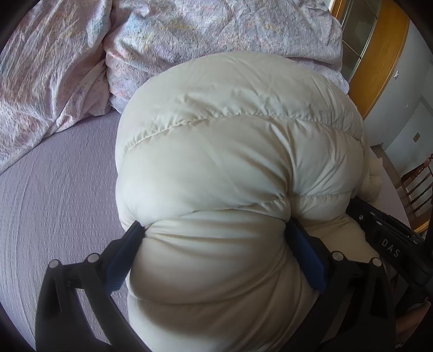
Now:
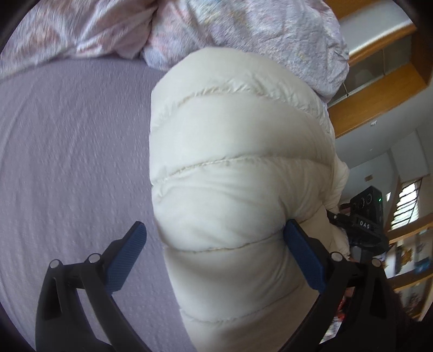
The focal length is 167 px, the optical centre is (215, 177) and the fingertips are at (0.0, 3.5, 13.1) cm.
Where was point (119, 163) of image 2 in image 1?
[93, 217]
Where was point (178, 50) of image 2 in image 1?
[136, 87]
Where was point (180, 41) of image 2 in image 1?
[133, 78]
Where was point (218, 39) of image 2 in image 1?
[169, 57]
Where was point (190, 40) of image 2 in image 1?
[141, 73]
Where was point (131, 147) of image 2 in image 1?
[104, 200]
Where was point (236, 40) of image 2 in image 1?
[185, 47]
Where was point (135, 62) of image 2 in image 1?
[108, 116]
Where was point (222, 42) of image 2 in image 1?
[175, 58]
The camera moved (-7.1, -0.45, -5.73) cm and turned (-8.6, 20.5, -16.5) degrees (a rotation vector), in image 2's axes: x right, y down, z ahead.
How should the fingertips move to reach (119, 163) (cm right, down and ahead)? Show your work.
Same point in image 1: (93, 217)
Lens distortion: too large to triangulate
Estimated depth ≈ 13.6 cm
Right of the camera ≈ -9.0 cm
Down from the camera ≈ -1.3 cm
From the fingertips = (right, down, depth) - fingertips = (-9.0, -1.3, 13.6) - (0.0, 3.5, 13.1) = (-9.0, -4.8, 0.5) cm
Between the fingers? no
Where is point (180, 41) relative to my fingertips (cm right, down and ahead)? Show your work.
Same point in image 1: (133, 78)
Lens distortion: too large to triangulate
Estimated depth ≈ 17.0 cm
Right of the camera ≈ -4.8 cm
Down from the camera ≈ -18.9 cm
From the fingertips = (right, down, depth) - fingertips = (-4.8, -18.9, 17.0) - (0.0, 3.5, 13.1) = (-4.8, -22.4, 3.9) cm
Between the fingers? no
